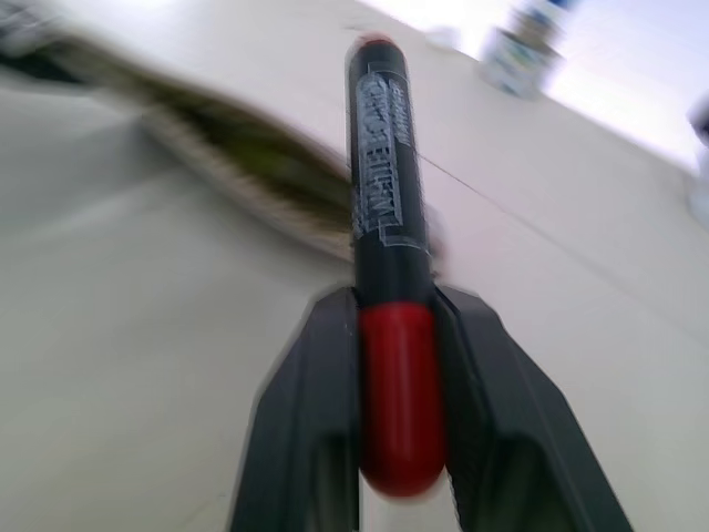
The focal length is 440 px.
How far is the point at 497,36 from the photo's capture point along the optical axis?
1.879 ft

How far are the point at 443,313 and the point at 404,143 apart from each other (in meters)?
0.05

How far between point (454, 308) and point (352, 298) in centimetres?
2.0

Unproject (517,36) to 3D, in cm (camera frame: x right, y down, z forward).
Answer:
(21.9, -29.2, 55.2)

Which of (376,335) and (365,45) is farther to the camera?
(365,45)

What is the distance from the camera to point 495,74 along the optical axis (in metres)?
0.58

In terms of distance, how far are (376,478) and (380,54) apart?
10.3 cm

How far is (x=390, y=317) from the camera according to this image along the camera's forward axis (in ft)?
0.26

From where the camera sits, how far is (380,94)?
0.11 metres

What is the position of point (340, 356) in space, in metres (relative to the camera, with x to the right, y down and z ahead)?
(-0.001, 0.014, 0.067)

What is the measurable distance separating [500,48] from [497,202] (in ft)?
1.15

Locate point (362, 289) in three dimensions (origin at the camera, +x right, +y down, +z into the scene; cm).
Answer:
(0.3, 0.5, 8.8)

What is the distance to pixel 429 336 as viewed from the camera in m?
0.08

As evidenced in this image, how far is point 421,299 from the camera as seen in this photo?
8.3 centimetres

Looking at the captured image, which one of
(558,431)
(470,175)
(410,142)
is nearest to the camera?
(558,431)

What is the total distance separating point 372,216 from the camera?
0.308ft

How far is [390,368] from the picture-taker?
0.07 m

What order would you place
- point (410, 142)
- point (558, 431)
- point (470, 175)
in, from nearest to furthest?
1. point (558, 431)
2. point (410, 142)
3. point (470, 175)

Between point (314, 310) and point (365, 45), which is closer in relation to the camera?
point (314, 310)

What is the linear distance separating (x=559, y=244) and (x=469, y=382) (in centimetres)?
27.9

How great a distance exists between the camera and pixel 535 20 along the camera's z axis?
53.8 centimetres

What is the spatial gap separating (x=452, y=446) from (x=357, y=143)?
7.0 centimetres

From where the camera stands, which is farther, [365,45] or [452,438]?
[365,45]
